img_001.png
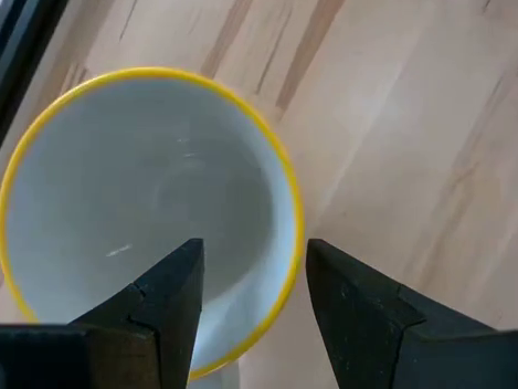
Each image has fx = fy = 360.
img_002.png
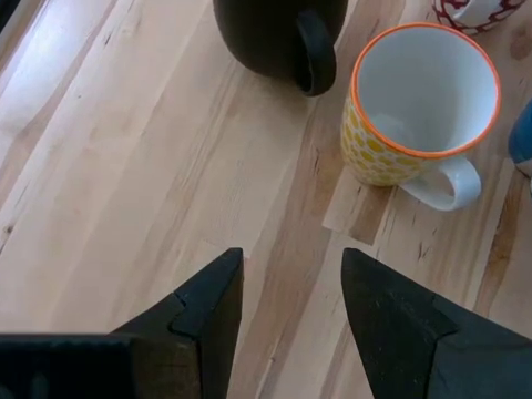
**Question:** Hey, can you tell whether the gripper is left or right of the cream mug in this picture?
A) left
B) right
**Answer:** A

